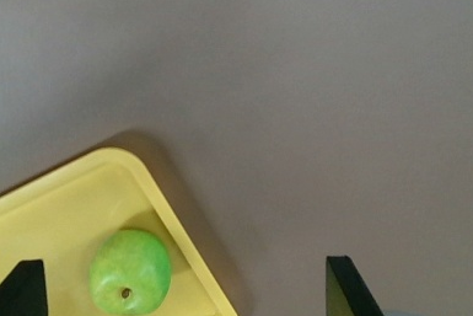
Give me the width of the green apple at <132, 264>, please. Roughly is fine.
~8 cm
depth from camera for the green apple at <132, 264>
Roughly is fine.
~44 cm
